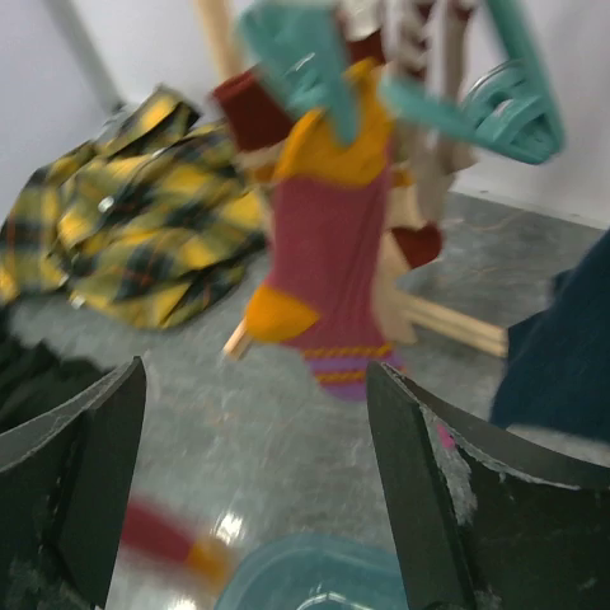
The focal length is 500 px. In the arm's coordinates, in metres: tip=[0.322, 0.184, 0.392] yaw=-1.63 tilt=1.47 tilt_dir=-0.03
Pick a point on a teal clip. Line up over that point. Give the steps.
Teal clip: pixel (296, 45)
Going straight down, the gripper lands at: (336, 540)
Error right in the picture ≈ 0.023 m, after correcting for the viewing angle (in raw pixels, the point is left of the landing spot)
Error up in the picture ≈ 0.124 m
Picture right, in the arm's axes = (cos(yaw), sin(yaw)) = (cos(-1.63), sin(-1.63)) = (-0.059, -0.998)
Picture up, in the arm's axes = (-sin(yaw), cos(yaw)) = (0.998, -0.059)
Move = error right × picture right + error up × picture up = 0.023 × (-0.059, -0.998) + 0.124 × (0.998, -0.059) = (0.122, -0.030) m
Target = tip + move = (0.322, 0.184) + (0.122, -0.030) = (0.444, 0.154) m
Distance to move = √(0.122² + (-0.030)²) = 0.126 m
Lined up already (within 0.02 m)? 0.126 ≥ 0.02, so no
